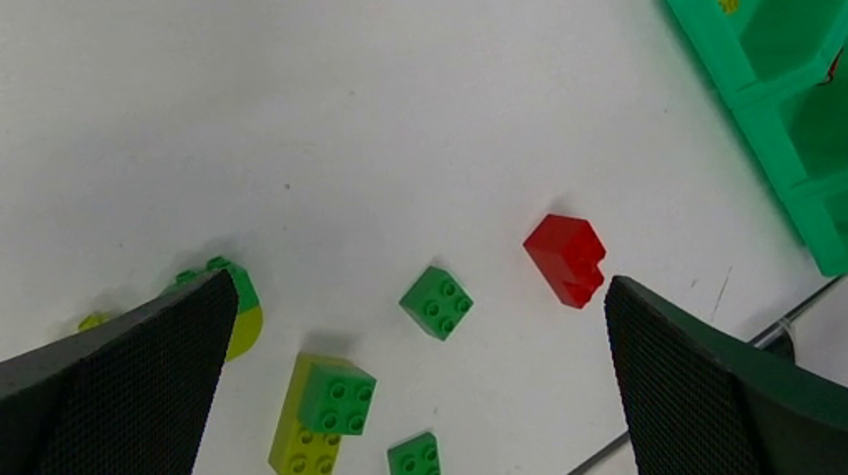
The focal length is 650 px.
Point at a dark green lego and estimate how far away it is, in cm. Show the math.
Position in the image: (436, 301)
Edges: (415, 284), (460, 321)
Size in the image = sqrt((460 - 415)^2 + (321 - 284)^2) = 58 px
True size ≈ 3.6 cm
Distance = focal length * true size / size in the image = 650 * 3.6 / 58 = 40.3 cm
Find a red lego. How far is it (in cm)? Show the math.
Position in the image: (566, 248)
Edges: (545, 218), (594, 291)
Size in the image = sqrt((594 - 545)^2 + (291 - 218)^2) = 88 px
True size ≈ 6.2 cm
Distance = focal length * true size / size in the image = 650 * 6.2 / 88 = 45.8 cm
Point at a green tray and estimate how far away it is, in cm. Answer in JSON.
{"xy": [813, 4], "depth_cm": 53.3}
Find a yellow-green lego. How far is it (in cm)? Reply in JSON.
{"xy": [303, 452], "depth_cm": 35.1}
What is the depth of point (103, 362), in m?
0.094
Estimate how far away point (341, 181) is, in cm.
36.9
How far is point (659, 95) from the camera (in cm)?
51.5
